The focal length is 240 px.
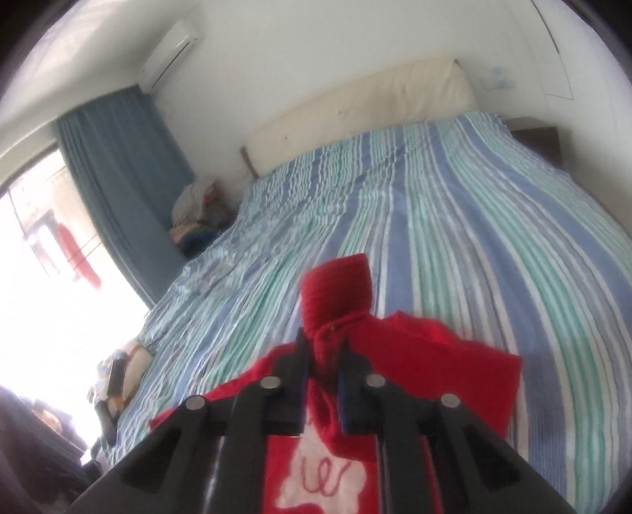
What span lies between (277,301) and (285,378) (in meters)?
0.529

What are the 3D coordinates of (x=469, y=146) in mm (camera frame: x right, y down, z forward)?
(643, -537, 784)

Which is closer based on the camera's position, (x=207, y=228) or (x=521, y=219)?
(x=521, y=219)

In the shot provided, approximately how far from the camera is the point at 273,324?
53.6cm

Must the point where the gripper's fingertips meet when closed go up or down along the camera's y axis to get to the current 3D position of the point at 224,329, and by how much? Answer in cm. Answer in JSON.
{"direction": "down", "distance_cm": 11.9}

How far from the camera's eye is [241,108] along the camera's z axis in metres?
1.472

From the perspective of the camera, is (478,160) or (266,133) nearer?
(478,160)

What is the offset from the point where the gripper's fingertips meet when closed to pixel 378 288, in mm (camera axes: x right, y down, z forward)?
(115, -4, 334)

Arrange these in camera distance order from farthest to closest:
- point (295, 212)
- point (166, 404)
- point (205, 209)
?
point (205, 209), point (295, 212), point (166, 404)

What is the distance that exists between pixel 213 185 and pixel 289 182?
991 mm

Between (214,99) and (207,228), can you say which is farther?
(207,228)

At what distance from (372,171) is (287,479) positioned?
1.151 meters

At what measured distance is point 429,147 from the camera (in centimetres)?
92.7

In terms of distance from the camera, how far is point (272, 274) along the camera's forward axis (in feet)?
2.399

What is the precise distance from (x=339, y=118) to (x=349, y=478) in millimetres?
1524

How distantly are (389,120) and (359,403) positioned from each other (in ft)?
4.662

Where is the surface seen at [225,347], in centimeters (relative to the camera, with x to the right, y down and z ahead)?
(-23.1, 18.5, 54.6)

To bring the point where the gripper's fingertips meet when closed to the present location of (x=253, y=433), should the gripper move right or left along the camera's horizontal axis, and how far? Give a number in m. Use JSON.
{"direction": "left", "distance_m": 0.019}

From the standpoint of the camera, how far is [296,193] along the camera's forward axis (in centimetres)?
128.0

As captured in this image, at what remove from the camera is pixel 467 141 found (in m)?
0.811

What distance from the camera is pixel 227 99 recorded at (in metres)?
1.444

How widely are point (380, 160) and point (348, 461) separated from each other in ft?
3.800

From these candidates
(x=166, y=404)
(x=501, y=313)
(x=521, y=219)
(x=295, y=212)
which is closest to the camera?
(x=501, y=313)

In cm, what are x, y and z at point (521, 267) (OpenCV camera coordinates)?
(35.0, -0.8, 31.1)

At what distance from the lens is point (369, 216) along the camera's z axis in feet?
2.464

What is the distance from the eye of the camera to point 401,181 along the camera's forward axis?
2.823 feet

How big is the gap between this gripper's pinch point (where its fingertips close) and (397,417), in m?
0.074
